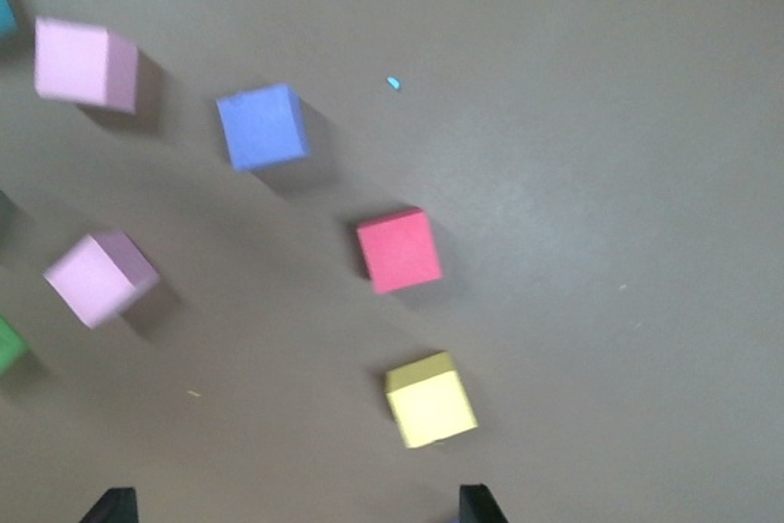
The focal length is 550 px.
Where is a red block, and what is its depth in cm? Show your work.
Position in the image: (396, 241)
Endpoints: (390, 216), (409, 285)
Apparent size = sqrt((409 - 390)**2 + (285 - 216)**2) = 72 px
Real size ~ 6.2 cm
Distance = focal length * real size / apparent size = 550 * 6.2 / 72 = 47.4 cm
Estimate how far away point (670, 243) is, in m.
0.506
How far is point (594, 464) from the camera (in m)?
0.552
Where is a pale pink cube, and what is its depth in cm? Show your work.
Position in the image: (86, 65)
Endpoints: (79, 103), (92, 26)
Apparent size = sqrt((92 - 79)**2 + (103 - 26)**2) = 78 px
Real size ~ 6.4 cm
Distance = focal length * real size / apparent size = 550 * 6.4 / 78 = 45.1 cm
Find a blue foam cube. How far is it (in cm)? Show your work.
Position in the image: (262, 119)
Endpoints: (255, 90), (273, 164)
Apparent size = sqrt((273 - 255)**2 + (164 - 90)**2) = 76 px
Real size ~ 6.3 cm
Distance = focal length * real size / apparent size = 550 * 6.3 / 76 = 45.6 cm
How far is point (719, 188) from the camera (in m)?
0.494
